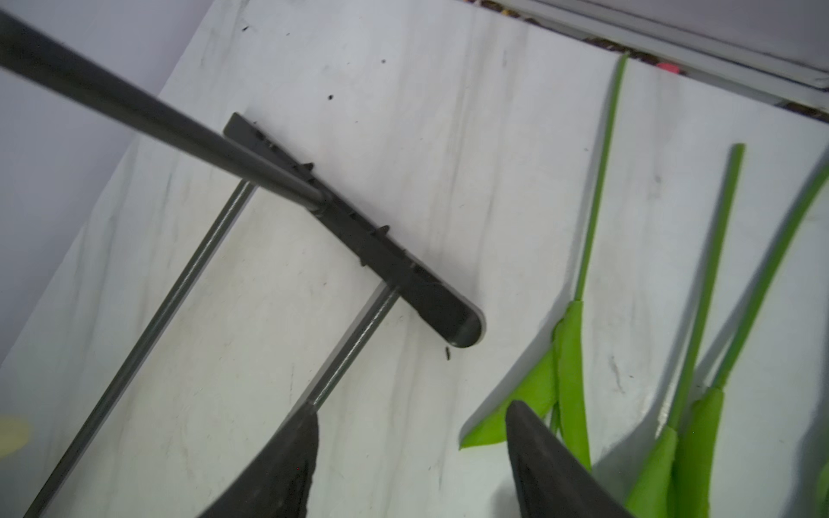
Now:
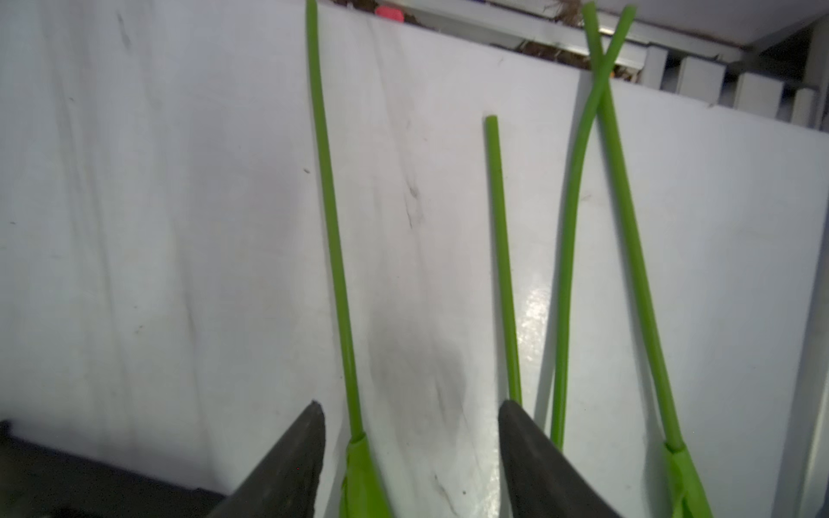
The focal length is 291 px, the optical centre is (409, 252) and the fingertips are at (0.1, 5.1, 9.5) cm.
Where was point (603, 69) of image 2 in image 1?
out of view
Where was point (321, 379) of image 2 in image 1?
[554, 268]
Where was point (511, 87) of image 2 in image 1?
[765, 130]
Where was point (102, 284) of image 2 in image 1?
[451, 178]
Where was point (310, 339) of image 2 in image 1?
[555, 243]
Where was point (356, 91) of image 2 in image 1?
[635, 113]
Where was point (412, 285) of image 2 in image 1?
[636, 234]
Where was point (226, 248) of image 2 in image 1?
[522, 178]
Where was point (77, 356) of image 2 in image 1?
[427, 209]
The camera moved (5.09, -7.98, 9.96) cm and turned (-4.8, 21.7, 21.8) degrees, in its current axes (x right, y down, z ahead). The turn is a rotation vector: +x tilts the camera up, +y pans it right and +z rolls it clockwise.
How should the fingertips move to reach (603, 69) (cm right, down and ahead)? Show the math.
Same point in image 1: out of view, so can't triangulate
Depth ≈ 12.3 cm
Right of the camera ≈ 8.2 cm
Down from the camera ≈ -7.2 cm
From the fingertips = (right, down, depth) - fingertips = (8.2, -7.2, 12.3) - (0.1, 5.1, 9.5) = (8.1, -12.3, 2.8) cm
Between the fingers? no
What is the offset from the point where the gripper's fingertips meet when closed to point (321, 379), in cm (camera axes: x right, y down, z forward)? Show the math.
Same point in image 1: (554, 268)
Lens distortion: small
With the camera's turn undone = (554, 268) rotated by (4.8, -21.7, -21.8) degrees = (428, 213)
Parallax in y = 213 - 379 = -166 px
Pixels from centre = 213 - 252 = -39 px
Depth = (focal length * move down - pixels from centre * move ahead) / parallax = (291 * (-7.98) - (-39) * 9.96) / (-166) = (-2322.18 - (-388.44)) / (-166) = -1933.74 / (-166) = 11.6 cm
Right of the camera ≈ -3.5 cm
Down from the camera ≈ 4.7 cm
From the fingertips = (right, down, depth) - fingertips = (-3.5, 4.7, 11.6) - (0.1, 5.1, 9.5) = (-3.6, -0.4, 2.1) cm
Between the fingers? no
